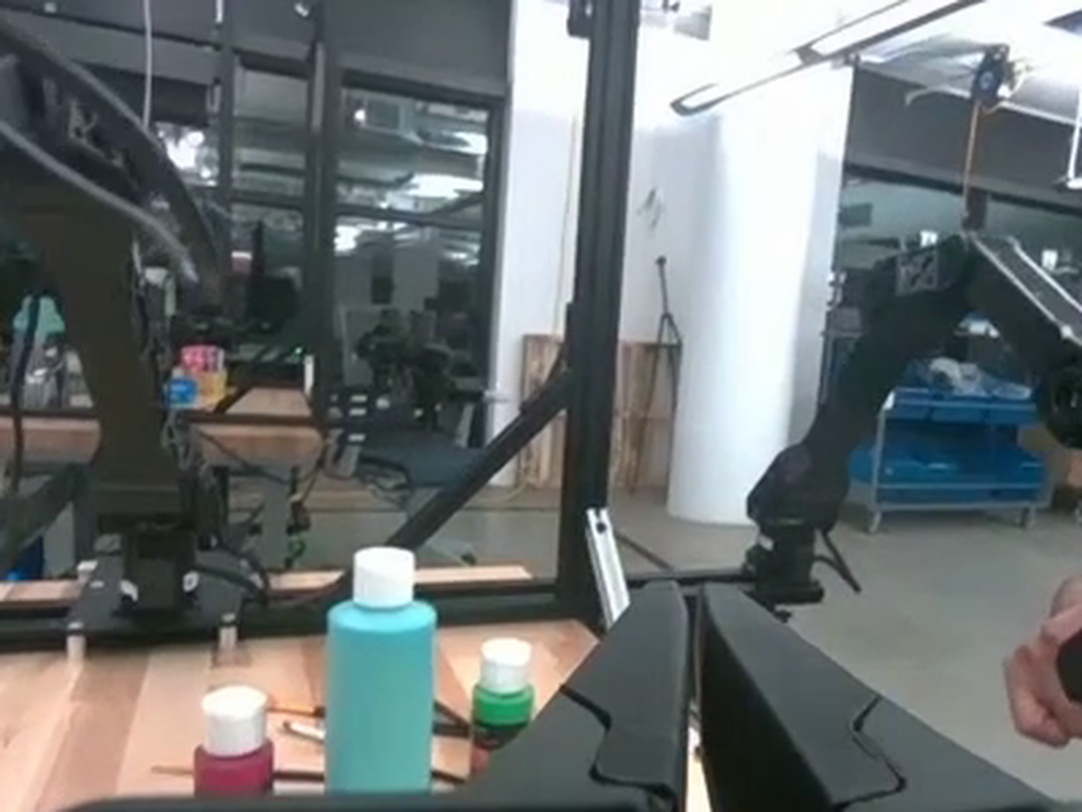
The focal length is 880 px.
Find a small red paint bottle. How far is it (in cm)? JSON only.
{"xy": [233, 756], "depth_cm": 38.5}
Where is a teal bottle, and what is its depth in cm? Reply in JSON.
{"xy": [384, 621], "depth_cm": 39.8}
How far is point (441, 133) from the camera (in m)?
4.450
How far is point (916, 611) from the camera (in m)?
3.476
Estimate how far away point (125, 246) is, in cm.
52.7
